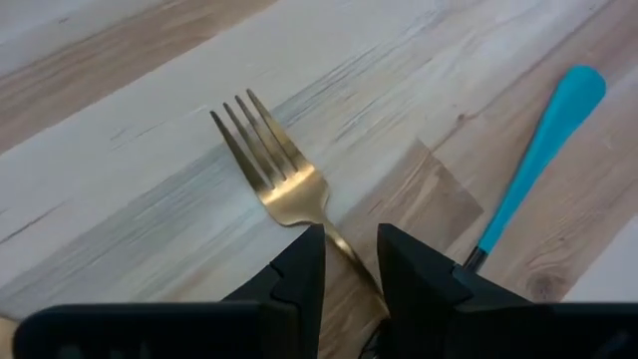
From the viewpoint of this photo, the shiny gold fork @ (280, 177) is 5 inches away.
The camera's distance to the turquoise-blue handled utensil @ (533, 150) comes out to 6 inches.
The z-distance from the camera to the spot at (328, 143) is 5 inches.
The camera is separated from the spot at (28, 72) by 5 inches.
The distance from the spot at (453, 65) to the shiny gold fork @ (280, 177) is 4 inches.
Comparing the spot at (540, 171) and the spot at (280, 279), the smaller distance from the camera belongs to the spot at (280, 279).
